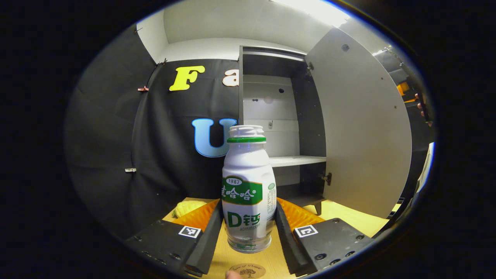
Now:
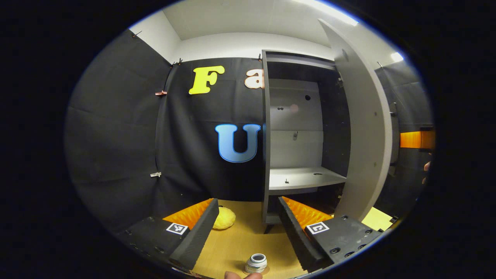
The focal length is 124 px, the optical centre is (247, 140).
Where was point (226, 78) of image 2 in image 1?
[206, 76]
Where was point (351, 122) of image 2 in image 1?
[323, 102]
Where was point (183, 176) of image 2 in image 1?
[158, 173]
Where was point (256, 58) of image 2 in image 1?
[235, 60]
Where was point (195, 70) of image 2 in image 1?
[177, 69]
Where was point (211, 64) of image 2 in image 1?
[193, 64]
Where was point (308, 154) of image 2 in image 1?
[284, 142]
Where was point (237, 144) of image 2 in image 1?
[213, 138]
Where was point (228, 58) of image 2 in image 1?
[209, 59]
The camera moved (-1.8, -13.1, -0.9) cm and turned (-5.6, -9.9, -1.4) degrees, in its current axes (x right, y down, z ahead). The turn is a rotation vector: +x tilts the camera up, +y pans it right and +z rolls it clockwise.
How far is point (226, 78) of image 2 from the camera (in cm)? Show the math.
Match in image 1: (206, 76)
Lens distortion: too large to triangulate
Depth ≈ 82.9 cm
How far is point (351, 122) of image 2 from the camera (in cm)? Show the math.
Match in image 1: (323, 102)
Lens distortion: too large to triangulate
Depth ≈ 35.5 cm
